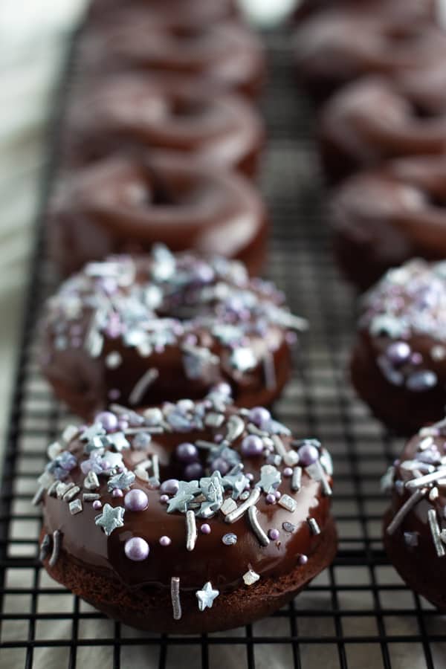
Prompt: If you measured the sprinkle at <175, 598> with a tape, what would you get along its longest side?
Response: 1.1 centimeters

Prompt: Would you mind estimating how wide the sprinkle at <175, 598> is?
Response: 0.2 centimeters

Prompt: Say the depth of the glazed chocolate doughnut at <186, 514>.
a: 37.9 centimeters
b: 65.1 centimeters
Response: a

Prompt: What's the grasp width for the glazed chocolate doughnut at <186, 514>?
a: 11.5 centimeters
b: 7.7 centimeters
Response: b

